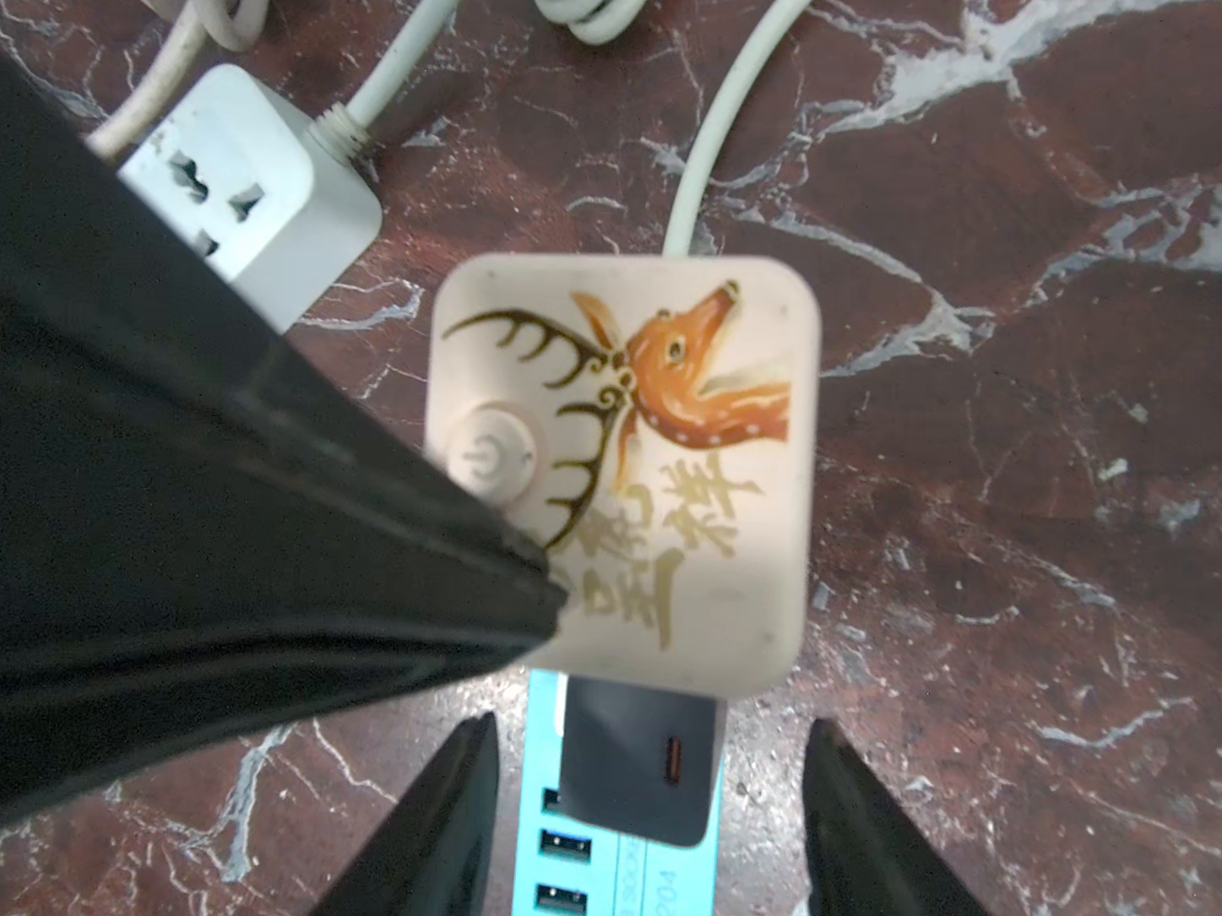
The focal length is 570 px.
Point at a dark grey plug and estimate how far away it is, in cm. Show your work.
Pixel: (638, 766)
Endpoints: (562, 750), (716, 775)
Size in the image = √((716 - 562)² + (775 - 750)²) = 156 px
True size ≈ 2.8 cm
Depth = focal length × true size / size in the image = 570 × 2.8 / 156 = 10.2 cm
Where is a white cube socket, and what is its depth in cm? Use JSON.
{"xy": [257, 186], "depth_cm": 15.9}
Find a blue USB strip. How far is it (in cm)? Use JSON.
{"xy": [606, 882], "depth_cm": 13.8}
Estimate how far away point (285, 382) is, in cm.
4.6
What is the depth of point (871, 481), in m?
0.160
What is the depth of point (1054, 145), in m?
0.155
